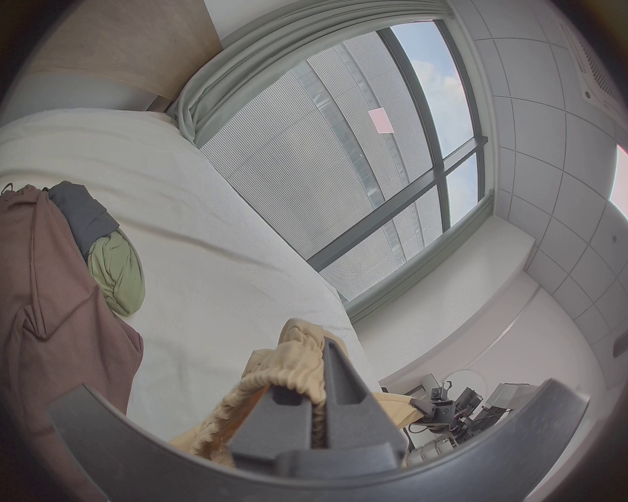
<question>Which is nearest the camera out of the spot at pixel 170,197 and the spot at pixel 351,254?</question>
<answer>the spot at pixel 170,197</answer>
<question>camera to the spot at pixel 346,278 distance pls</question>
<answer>1.74 meters</answer>
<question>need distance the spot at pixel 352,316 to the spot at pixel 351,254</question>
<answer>0.81 meters</answer>
